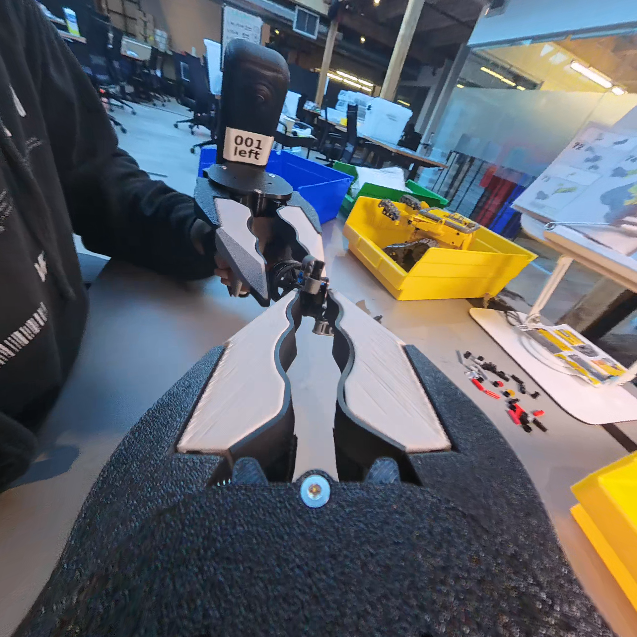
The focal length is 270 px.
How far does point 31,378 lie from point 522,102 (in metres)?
5.952

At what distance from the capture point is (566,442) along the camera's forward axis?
0.292 m

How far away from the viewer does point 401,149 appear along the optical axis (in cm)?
318.2

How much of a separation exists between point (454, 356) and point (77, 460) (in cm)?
39.1

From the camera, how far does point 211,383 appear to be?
7.9 cm

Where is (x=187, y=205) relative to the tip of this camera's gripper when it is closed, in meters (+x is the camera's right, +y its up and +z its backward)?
(-0.149, 0.113, -0.150)

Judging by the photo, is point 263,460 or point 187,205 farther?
point 187,205

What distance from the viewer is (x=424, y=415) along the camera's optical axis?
2.78 inches

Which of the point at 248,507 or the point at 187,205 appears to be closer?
the point at 248,507

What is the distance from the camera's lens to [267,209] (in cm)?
23.3

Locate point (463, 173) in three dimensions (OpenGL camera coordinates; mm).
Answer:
(2678, 2691, -4943)

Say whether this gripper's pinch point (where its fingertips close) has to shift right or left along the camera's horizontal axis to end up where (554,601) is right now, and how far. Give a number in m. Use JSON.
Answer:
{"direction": "right", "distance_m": 0.035}

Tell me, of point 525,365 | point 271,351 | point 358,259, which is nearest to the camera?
point 271,351

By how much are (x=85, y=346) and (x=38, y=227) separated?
0.102 metres

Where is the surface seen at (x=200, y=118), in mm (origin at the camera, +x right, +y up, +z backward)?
(-1452, 2468, -3299)

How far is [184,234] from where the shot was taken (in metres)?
0.301

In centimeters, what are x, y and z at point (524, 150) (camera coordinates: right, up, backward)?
(304.7, 247.8, -394.9)

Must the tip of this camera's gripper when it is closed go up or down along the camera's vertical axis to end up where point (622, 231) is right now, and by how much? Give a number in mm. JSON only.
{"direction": "up", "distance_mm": 89}

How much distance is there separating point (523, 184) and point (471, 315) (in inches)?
197.42

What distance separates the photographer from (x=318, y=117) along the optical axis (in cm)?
458.8

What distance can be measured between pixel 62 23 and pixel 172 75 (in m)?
2.074

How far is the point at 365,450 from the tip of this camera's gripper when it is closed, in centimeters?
9.6

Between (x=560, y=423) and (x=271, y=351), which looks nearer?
(x=271, y=351)

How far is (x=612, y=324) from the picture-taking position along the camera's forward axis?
1.608m

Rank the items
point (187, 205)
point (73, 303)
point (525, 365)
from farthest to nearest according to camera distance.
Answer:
point (525, 365), point (187, 205), point (73, 303)

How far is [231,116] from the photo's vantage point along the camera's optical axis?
0.205 metres

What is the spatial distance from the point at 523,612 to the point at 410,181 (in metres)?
1.024
